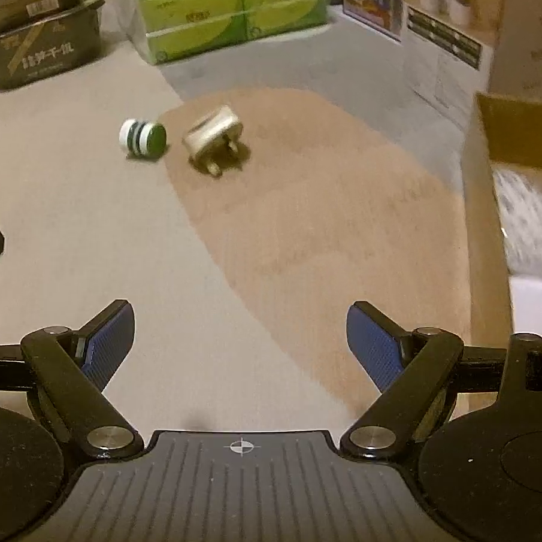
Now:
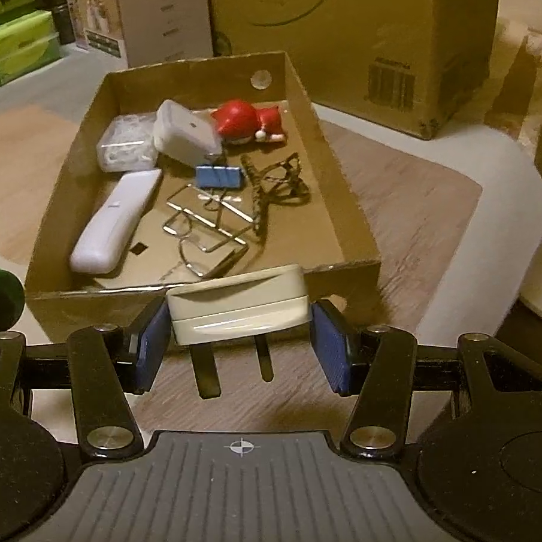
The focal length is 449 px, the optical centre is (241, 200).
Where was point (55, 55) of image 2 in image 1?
[321, 18]
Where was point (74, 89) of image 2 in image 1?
[368, 79]
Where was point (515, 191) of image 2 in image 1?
out of view
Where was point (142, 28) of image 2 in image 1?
[515, 38]
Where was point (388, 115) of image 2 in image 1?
out of view
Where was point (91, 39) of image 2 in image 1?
[419, 23]
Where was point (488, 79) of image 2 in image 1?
out of view
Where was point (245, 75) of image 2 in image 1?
out of view
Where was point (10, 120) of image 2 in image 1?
[279, 103]
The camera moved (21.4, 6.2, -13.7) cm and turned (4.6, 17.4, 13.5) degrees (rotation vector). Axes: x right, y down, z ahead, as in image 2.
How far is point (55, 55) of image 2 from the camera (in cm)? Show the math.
Same point in image 1: (321, 18)
Lens distortion: too large to triangulate
Depth ≈ 74.1 cm
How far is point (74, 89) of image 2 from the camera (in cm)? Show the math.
Same point in image 1: (368, 79)
Lens distortion: too large to triangulate
Depth ≈ 62.6 cm
